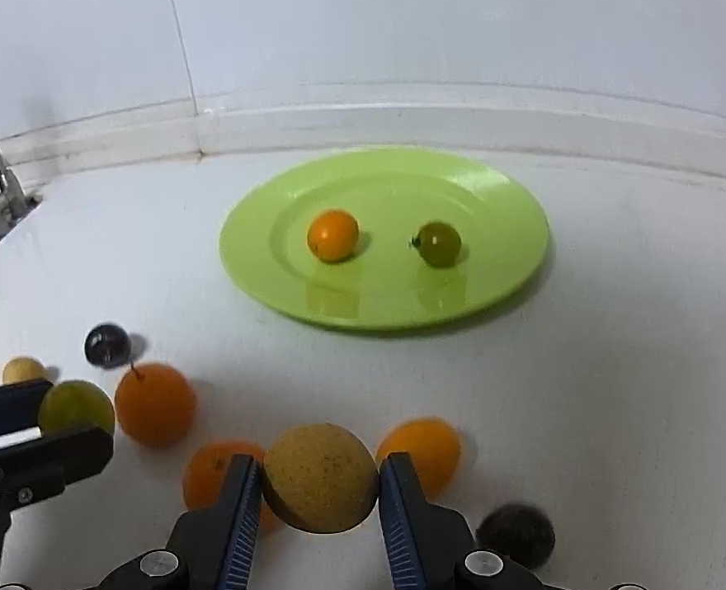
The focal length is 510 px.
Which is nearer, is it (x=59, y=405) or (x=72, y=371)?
(x=59, y=405)

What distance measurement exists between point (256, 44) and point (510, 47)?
237mm

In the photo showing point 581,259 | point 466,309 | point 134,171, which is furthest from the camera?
point 134,171

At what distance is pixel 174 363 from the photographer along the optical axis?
0.880ft

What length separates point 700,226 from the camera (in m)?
0.35

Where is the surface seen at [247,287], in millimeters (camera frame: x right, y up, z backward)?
(-66, 5, -286)

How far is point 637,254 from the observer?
12.70 inches

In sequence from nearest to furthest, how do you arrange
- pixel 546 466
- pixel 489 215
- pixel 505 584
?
pixel 505 584, pixel 546 466, pixel 489 215

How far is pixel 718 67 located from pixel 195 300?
0.51m

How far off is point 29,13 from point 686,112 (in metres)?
0.70

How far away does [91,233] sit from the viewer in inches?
15.78

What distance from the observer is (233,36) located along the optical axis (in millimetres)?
438

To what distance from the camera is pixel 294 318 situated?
0.29 meters

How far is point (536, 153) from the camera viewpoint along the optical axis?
45.5 centimetres

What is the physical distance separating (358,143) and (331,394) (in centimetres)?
30.6

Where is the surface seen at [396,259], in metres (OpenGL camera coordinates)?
(0.021, 0.023, -0.322)

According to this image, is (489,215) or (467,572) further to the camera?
(489,215)

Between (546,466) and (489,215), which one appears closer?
(546,466)

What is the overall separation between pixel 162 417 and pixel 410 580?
166 mm

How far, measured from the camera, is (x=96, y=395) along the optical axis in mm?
152

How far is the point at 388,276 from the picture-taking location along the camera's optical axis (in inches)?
12.15

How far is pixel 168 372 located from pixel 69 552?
0.10 m

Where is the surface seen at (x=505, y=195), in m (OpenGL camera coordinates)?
(0.103, 0.072, -0.354)
